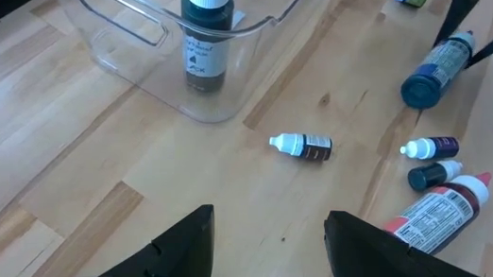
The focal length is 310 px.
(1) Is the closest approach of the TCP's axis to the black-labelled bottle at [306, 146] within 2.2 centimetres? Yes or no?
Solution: No
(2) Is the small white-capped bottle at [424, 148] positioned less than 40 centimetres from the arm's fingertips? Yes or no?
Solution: Yes
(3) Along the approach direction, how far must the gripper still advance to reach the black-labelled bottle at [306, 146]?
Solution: 13.4 centimetres
